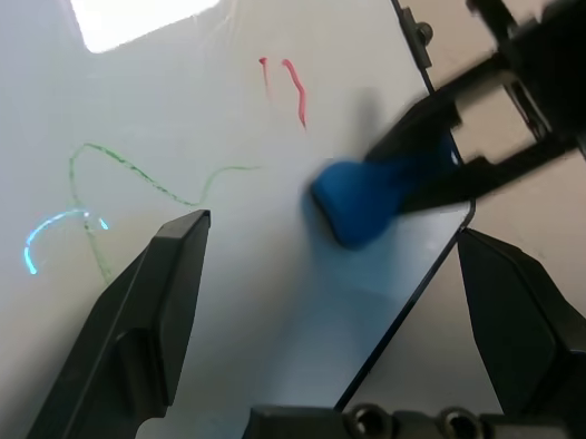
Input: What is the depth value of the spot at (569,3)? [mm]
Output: 146 mm.
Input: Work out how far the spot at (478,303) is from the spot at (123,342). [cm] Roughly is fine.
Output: 8 cm.
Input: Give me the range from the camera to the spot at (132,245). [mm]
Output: 149 mm.
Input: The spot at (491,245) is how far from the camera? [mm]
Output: 106 mm.
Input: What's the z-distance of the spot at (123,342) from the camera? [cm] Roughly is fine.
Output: 8 cm.
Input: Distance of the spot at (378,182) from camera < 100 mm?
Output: Nope.
